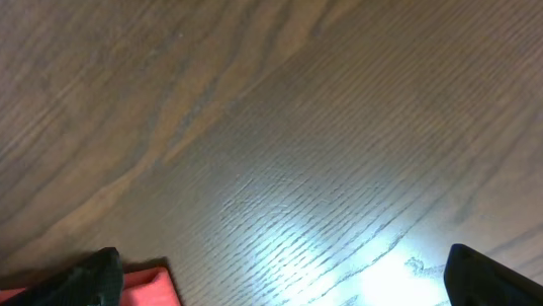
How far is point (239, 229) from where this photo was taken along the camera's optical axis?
263 mm

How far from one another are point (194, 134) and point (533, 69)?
9.76 inches

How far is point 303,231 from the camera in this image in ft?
0.85

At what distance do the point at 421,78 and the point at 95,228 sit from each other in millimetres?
278

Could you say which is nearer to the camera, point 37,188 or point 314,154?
point 314,154

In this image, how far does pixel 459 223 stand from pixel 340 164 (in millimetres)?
106

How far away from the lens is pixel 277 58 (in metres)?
0.23

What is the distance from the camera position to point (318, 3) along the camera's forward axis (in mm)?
224

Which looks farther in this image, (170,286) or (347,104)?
(170,286)

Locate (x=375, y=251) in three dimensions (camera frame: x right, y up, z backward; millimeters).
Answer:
(83, -79, -260)

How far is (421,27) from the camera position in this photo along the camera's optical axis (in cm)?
22.3

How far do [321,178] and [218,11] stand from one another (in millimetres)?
141

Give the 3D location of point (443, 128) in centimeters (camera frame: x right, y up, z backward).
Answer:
(12.6, 1.8, -23.6)

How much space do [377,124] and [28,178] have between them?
276mm

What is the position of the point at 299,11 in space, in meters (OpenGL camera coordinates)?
(0.020, 0.098, -0.226)

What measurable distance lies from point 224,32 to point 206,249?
16.8 cm

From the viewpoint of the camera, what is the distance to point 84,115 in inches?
9.88

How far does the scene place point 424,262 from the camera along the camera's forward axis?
10.21 inches

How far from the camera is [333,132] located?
0.24 meters

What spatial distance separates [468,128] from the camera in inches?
9.26

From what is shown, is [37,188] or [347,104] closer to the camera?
[347,104]
